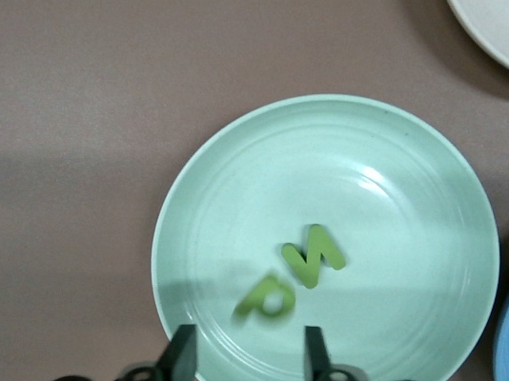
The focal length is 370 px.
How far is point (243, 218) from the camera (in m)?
0.226
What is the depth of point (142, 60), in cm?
21.7
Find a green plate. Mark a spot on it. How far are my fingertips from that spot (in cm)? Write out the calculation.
Where the fingertips would meet: pixel (249, 356), depth ~ 16.4 cm
Green plate: pixel (351, 165), depth ~ 22.0 cm
Forward = object depth - fingertip depth = 22.0 - 16.4 = 5.6 cm
Right of the fingertips ~ 5.7 cm
Down from the fingertips ~ -9.3 cm
Straight-line distance = sqrt(forward**2 + right**2 + down**2) = sqrt(5.6**2 + 5.7**2 + (-9.3)**2) = 12.3 cm
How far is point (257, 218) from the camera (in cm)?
22.7
